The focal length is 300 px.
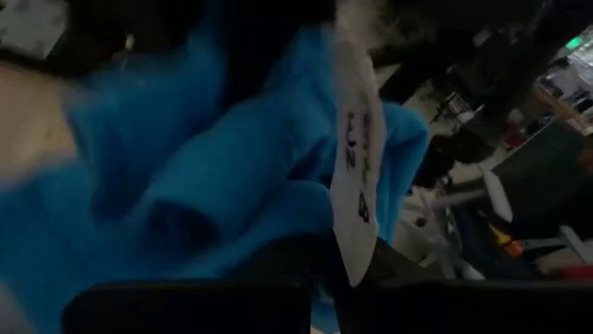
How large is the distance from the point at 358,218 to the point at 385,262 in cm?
1.2

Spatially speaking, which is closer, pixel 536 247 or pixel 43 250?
pixel 43 250

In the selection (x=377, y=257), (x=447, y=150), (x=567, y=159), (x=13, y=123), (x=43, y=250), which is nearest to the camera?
(x=377, y=257)

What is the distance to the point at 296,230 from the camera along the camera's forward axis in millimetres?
84

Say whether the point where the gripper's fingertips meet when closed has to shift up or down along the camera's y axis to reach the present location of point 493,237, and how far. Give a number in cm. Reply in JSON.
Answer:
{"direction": "down", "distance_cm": 37.9}

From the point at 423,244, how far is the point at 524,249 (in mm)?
551

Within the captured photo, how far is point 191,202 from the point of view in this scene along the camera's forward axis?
0.085 m

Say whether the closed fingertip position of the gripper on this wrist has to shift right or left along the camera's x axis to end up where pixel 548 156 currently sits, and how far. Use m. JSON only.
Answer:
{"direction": "right", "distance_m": 1.199}

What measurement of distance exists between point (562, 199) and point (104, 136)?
1797mm

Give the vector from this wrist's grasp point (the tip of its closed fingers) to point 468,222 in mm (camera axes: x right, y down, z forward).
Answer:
(976, 284, 1624)

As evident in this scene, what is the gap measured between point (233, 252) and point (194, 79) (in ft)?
0.196

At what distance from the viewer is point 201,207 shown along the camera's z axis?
0.086 m

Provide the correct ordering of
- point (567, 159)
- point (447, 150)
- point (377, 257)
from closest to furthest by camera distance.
point (377, 257) < point (447, 150) < point (567, 159)

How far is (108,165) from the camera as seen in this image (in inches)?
3.88

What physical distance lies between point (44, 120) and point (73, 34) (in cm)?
8.9

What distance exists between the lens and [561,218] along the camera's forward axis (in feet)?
4.736

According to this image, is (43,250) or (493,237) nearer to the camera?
(43,250)

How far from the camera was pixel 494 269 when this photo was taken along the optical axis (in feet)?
5.221

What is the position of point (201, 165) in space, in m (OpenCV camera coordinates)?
(-0.029, -0.001, 0.090)

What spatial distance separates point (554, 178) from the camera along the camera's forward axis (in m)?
1.393

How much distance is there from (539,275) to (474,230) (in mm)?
510

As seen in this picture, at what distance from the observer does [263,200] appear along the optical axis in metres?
0.096

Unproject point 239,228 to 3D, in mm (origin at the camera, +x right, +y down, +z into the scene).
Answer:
(-18, 18, 90)

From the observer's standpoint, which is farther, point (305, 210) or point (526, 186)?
point (526, 186)

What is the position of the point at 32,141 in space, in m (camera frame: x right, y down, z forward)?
(-0.241, -0.026, 0.268)

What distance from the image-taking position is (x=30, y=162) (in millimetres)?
256

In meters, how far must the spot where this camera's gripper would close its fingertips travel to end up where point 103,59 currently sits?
0.304
